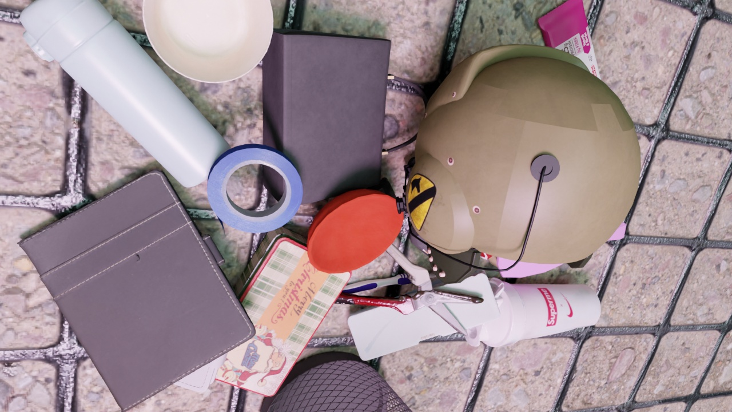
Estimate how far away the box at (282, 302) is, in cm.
65.6
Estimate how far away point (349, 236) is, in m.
0.590
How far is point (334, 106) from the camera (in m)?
0.558
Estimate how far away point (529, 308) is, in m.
0.748
